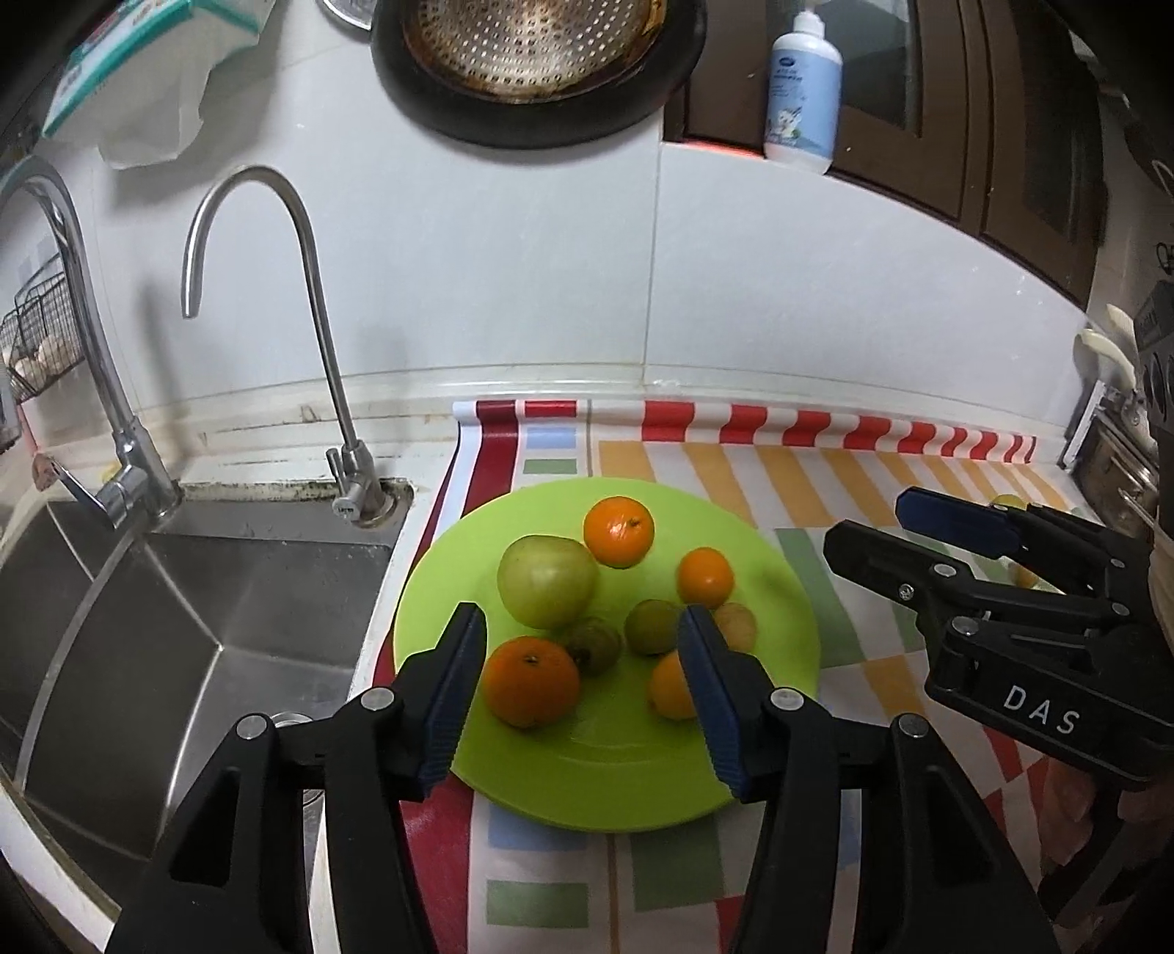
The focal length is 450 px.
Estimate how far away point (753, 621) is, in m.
0.21
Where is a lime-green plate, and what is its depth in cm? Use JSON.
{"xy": [771, 588], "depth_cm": 23.9}
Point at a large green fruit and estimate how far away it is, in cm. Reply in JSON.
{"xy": [547, 591], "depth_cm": 20.8}
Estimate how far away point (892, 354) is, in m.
0.35
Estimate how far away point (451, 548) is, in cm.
25.4
